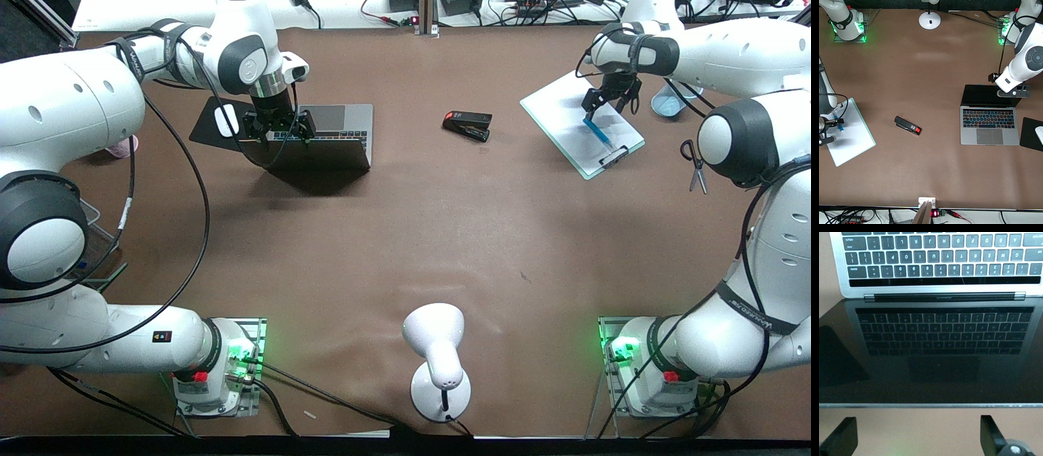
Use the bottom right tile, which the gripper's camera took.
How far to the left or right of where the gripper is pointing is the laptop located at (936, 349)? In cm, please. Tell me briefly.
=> From here, 1.4 centimetres to the right.
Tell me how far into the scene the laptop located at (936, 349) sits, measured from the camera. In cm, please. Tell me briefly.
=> Estimated at 19.6 centimetres.
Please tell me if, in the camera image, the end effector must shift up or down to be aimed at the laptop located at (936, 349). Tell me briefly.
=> That's a move up.
